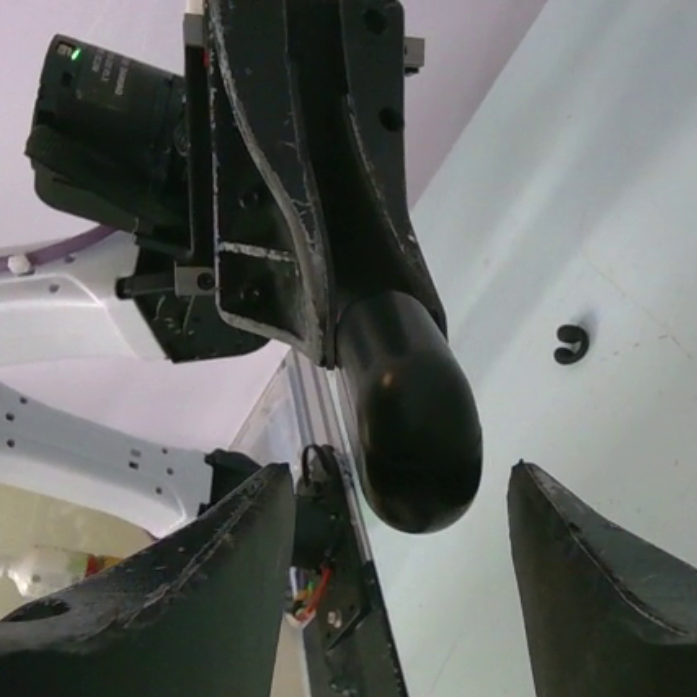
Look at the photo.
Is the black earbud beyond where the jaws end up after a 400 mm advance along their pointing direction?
nope
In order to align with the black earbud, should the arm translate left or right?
right
